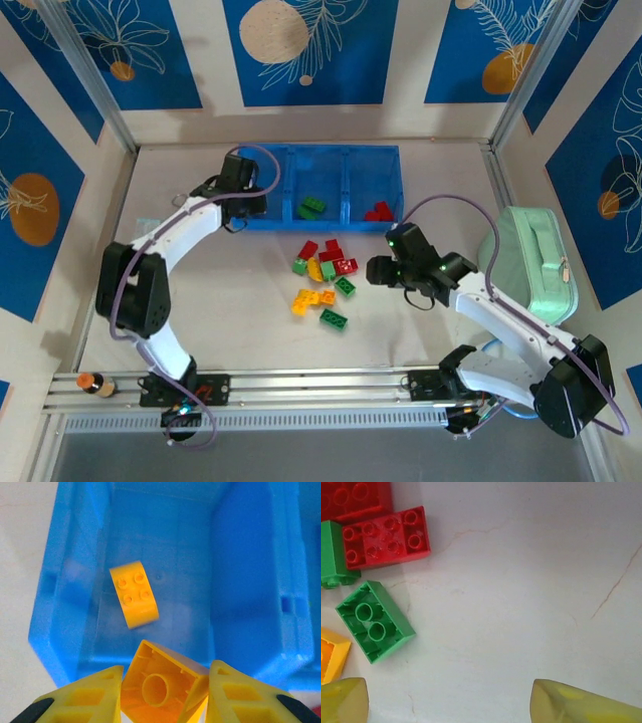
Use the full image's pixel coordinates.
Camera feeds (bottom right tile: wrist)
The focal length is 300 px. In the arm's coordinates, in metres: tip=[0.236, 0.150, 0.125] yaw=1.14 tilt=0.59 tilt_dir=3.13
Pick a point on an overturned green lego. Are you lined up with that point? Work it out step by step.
Overturned green lego: at (375, 620)
Going straight down, the gripper lands at: (494, 647)
Error right in the image ≈ -0.077 m
Error up in the image ≈ 0.017 m
Image right, in the arm's axes = (cos(yaw), sin(yaw)) = (cos(1.14), sin(1.14)) = (0.418, 0.909)
Image up, in the arm's axes = (-sin(yaw), cos(yaw)) = (-0.909, 0.418)
Move = error right × image right + error up × image up = -0.077 × (0.418, 0.909) + 0.017 × (-0.909, 0.418) = (-0.048, -0.063) m
Target = tip + move = (0.236, 0.150) + (-0.048, -0.063) = (0.188, 0.087) m
Distance to move = √((-0.048)² + (-0.063)²) = 0.079 m
Lined up (within 0.02 m)? 0.079 ≥ 0.02, so no
